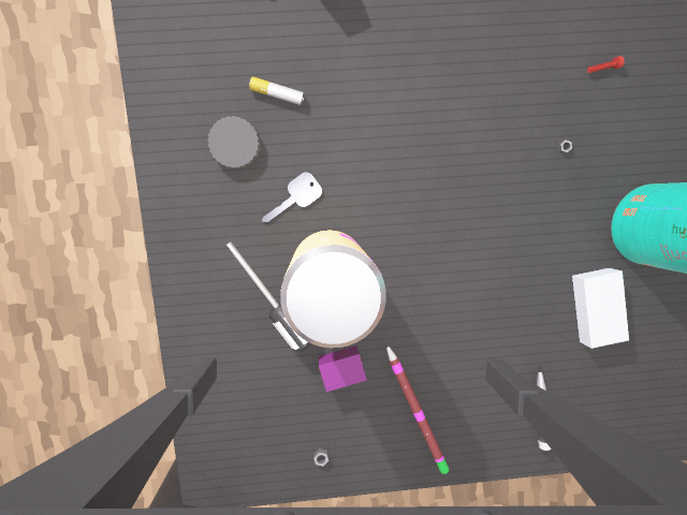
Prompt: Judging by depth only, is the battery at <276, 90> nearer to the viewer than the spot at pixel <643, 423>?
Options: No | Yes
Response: Yes

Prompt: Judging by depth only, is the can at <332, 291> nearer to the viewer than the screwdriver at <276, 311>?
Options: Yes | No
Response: Yes

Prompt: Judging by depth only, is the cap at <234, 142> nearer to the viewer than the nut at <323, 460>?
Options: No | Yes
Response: Yes

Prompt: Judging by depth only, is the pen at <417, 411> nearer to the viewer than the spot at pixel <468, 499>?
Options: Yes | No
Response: Yes

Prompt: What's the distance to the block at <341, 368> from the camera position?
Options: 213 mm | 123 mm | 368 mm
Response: 368 mm

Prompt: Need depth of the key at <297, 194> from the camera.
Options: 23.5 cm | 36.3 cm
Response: 36.3 cm

